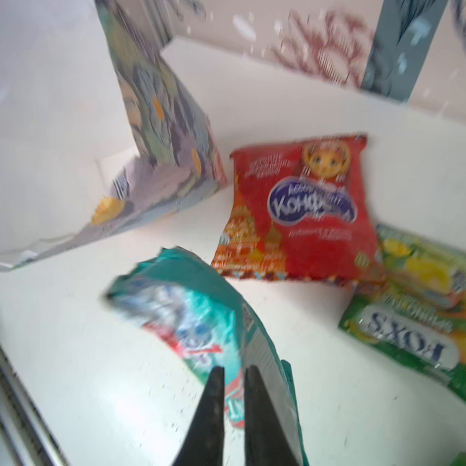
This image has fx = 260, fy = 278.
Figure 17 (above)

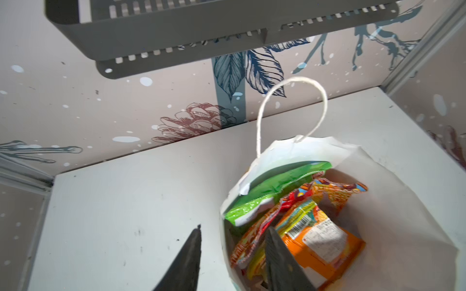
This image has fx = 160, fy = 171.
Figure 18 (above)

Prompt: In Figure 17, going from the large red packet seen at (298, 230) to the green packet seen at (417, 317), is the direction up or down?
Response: down

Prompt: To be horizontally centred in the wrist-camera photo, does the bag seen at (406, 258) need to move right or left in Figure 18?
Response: left

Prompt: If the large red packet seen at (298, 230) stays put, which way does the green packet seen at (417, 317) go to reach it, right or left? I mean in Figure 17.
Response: left

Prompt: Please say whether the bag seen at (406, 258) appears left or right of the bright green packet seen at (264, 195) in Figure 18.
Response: right

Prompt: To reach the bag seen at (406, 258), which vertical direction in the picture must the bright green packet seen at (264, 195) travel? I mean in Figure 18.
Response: down

